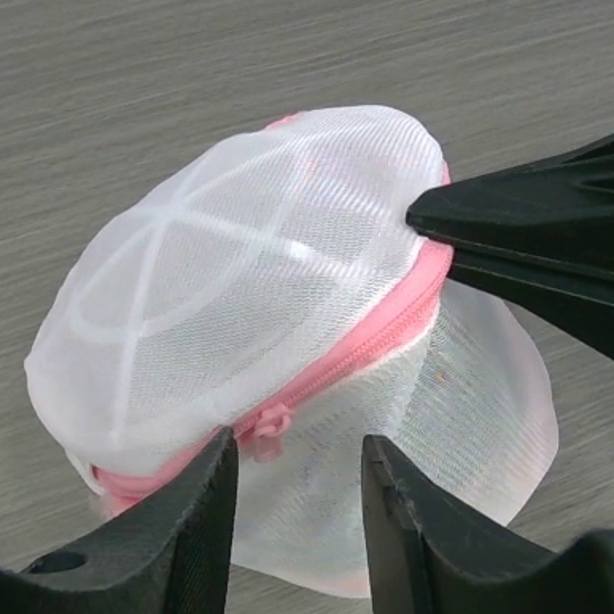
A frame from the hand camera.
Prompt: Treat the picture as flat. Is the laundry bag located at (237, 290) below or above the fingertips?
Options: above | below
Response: above

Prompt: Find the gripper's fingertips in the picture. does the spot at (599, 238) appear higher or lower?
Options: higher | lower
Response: higher

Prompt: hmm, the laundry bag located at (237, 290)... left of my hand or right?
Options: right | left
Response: left

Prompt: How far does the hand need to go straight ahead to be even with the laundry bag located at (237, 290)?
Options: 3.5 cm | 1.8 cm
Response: 3.5 cm

